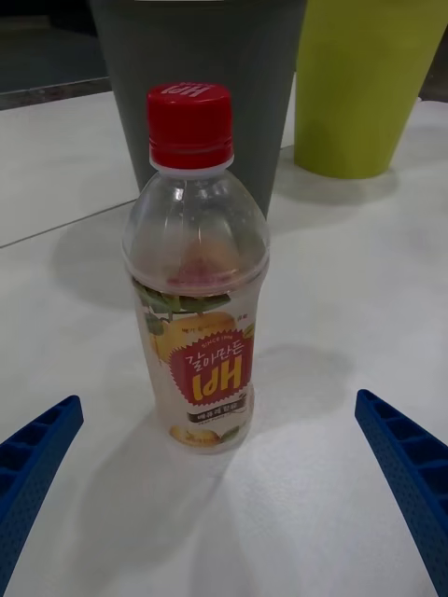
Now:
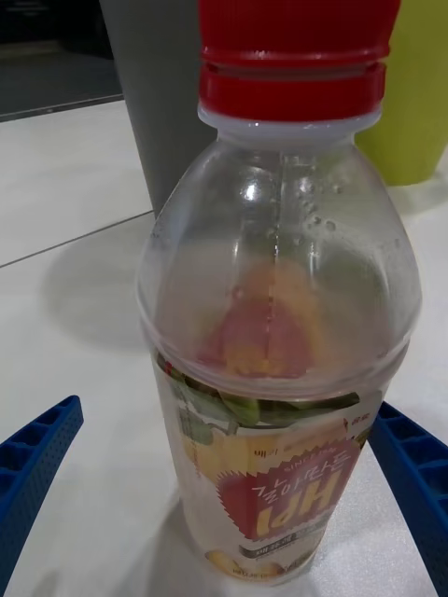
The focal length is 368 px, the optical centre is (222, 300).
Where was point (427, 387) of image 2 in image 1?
[343, 335]
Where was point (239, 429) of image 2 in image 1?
[173, 316]
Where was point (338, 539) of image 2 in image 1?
[262, 429]
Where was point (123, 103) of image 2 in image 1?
[115, 93]
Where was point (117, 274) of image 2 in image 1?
[110, 250]
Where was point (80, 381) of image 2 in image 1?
[82, 329]
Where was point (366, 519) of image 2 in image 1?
[283, 417]
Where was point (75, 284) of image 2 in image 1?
[75, 258]
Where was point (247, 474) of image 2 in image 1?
[181, 347]
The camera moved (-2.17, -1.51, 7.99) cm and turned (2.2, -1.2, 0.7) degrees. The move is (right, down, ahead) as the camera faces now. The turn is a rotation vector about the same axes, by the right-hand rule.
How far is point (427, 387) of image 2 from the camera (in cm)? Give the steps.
In image 1: (343, 335)
Lens distortion: small
Corrected for the turn = (343, 335) rotated by (-2.2, 1.2, -0.7) degrees = (353, 348)
Parallax in x = 353 - 427 = -74 px
Pixels from centre = 353 - 222 = 131 px
Depth = (focal length * move right - pixels from centre * move ahead) / parallax = (368 * (-2.17) - 131 * 7.99) / (-74) = (-798.56 - 1046.69) / (-74) = -1845.25 / (-74) = 24.9 cm
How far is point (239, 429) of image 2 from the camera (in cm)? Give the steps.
In image 1: (173, 316)
Lens distortion: small
Corrected for the turn = (173, 316) rotated by (-2.2, 1.2, -0.7) degrees = (181, 331)
Parallax in y = 331 - 429 = -98 px
Pixels from centre = 331 - 300 = 31 px
Depth = (focal length * move down - pixels from centre * move ahead) / parallax = (368 * (-1.51) - 31 * 7.99) / (-98) = (-555.68 - 247.69) / (-98) = -803.37 / (-98) = 8.2 cm
